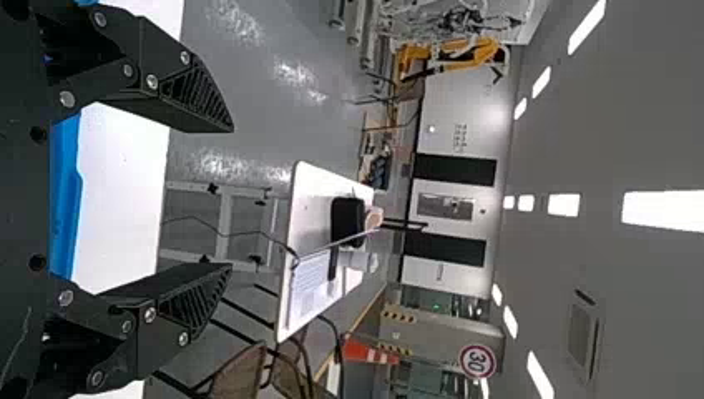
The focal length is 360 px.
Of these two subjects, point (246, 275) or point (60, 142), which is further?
point (246, 275)

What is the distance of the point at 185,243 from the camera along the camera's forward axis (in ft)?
5.634

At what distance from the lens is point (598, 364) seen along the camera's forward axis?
326.4 centimetres

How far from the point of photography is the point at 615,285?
3178 mm

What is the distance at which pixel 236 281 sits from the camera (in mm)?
2191

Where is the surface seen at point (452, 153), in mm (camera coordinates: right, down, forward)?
(2652, -1177, 9535)

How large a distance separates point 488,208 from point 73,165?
32.065ft

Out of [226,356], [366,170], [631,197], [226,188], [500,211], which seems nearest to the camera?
[226,188]

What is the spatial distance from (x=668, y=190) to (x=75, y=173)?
341.6 cm

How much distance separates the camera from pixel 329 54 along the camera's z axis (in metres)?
3.237

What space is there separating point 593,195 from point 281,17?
12.027 feet

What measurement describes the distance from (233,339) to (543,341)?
4.385m

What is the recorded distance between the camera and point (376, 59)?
4.656 metres

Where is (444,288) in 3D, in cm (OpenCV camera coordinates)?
(238.0, 234.7, 932.1)

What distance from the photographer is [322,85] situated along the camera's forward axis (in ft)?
10.526

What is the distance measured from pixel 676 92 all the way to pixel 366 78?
3.000m

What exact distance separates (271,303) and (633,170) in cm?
327.4

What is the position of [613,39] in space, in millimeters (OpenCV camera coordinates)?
(2890, -1763, 3938)

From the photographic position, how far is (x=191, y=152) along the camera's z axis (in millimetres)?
1737

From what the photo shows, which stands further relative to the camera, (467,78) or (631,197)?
(467,78)

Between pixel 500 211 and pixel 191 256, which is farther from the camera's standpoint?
pixel 500 211

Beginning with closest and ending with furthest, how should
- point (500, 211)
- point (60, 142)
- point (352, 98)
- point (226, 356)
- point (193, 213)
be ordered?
point (60, 142), point (193, 213), point (226, 356), point (352, 98), point (500, 211)

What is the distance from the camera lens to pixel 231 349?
7.303 ft
